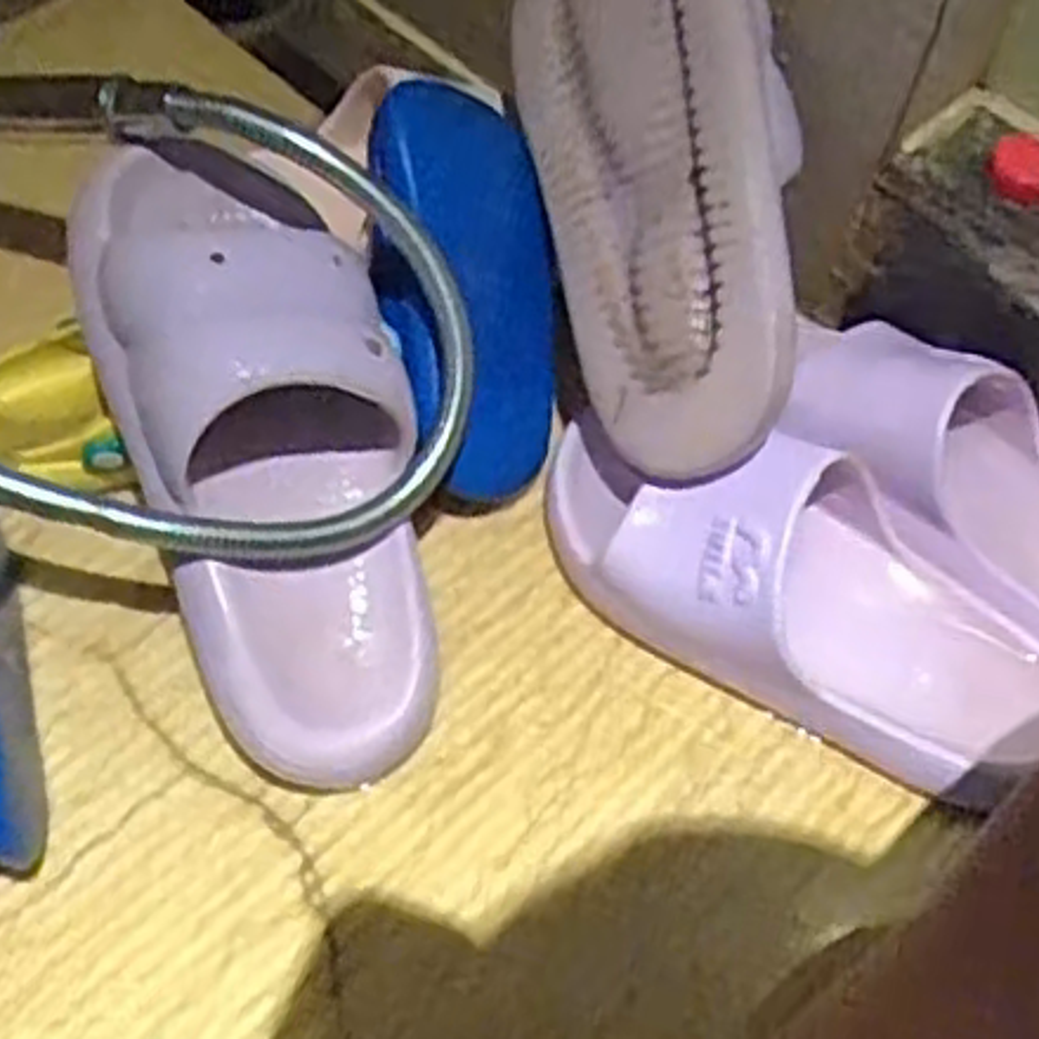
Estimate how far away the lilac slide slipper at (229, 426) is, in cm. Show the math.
Edge pixels: (160, 145), (379, 780)
Physical size parallel to the image plane: about 25.9 cm
Apparent size = sqrt((379 - 160)^2 + (780 - 145)^2) = 672 px
Focal length: about 1320 px
Depth = focal length * physical size / apparent size = 1320 * 25.9 / 672 = 50.9 cm
